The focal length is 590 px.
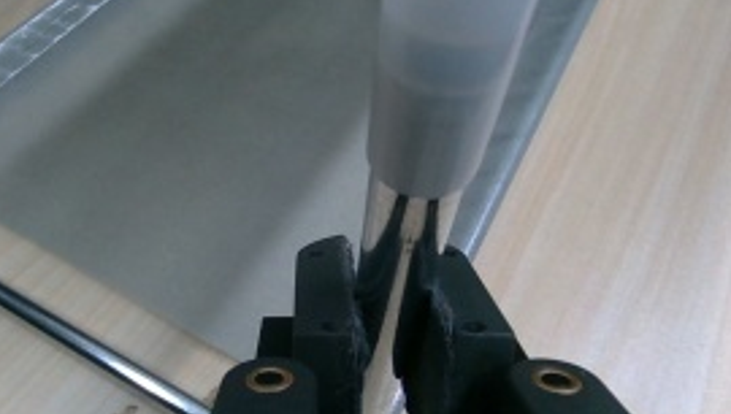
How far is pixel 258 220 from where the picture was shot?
0.262m

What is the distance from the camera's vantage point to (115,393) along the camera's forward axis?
0.691 ft

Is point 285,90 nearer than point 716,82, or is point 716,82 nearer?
point 285,90

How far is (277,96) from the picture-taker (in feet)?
1.012

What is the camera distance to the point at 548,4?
369 mm

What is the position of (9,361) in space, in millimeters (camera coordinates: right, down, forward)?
(-138, 59, 214)

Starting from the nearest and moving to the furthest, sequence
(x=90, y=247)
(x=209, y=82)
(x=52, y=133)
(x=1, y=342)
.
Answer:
(x=1, y=342), (x=90, y=247), (x=52, y=133), (x=209, y=82)

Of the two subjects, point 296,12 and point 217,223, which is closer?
point 217,223

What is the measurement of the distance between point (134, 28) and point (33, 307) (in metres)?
0.177

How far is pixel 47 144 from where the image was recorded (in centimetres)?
27.8

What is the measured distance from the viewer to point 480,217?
0.272 m

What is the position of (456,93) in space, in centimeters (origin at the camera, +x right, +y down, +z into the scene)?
(1.0, -1.3, 7.1)

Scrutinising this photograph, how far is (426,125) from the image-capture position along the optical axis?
0.242ft

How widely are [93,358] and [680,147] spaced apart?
29.2cm

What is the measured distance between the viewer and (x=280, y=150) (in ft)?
0.940

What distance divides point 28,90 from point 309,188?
0.527ft

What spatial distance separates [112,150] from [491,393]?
0.250 metres
